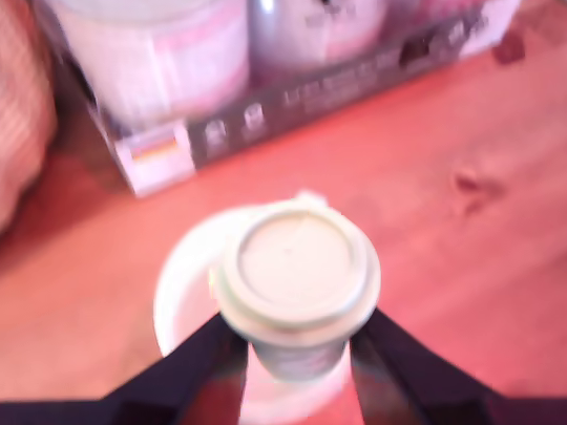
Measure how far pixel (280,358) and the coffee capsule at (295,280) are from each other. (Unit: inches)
About 0.7 in, straight-line.
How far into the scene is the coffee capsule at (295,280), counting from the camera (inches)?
Estimated at 3.7 in.
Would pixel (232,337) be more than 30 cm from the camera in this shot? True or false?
False.
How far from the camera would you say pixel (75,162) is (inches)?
I'd say 12.2 in.
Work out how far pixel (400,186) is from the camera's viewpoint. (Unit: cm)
About 31.5 cm from the camera.
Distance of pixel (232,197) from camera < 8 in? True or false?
False.
